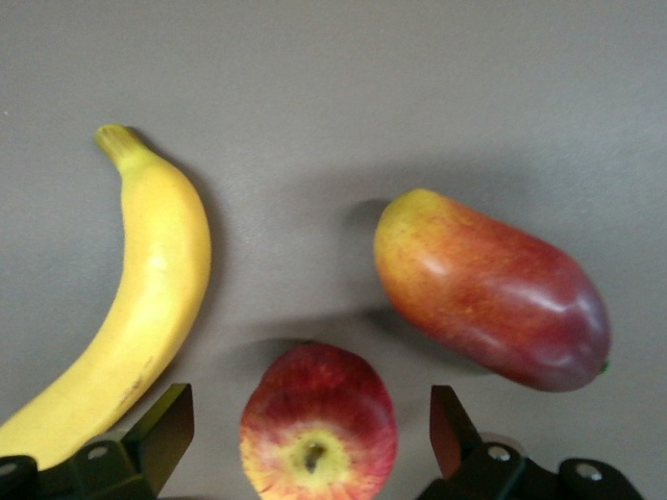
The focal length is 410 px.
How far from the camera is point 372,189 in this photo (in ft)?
0.705

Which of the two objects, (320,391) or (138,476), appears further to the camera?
(320,391)

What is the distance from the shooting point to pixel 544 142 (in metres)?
0.212

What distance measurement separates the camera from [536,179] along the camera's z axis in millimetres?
214

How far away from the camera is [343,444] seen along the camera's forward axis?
0.532 ft

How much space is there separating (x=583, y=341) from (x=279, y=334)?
0.146 metres

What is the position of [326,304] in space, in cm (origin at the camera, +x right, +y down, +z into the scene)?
(-0.6, 2.7, 22.1)

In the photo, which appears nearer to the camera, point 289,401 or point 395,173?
point 289,401

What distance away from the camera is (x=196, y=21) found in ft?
0.676

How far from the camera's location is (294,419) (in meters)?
0.162

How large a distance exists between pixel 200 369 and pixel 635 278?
0.806 ft

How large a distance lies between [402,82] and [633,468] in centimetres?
25.3

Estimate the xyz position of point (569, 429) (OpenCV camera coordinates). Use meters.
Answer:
(0.133, 0.100, 0.229)

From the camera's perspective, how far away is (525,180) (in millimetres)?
214

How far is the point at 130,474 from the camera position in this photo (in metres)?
0.093

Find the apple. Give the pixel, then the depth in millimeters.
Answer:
(318, 422), 161 millimeters

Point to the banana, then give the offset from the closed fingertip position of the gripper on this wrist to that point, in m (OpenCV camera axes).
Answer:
(137, 313), offset (-0.082, -0.035, 0.022)

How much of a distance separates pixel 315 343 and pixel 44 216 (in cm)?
16.2

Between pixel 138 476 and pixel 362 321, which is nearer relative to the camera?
pixel 138 476
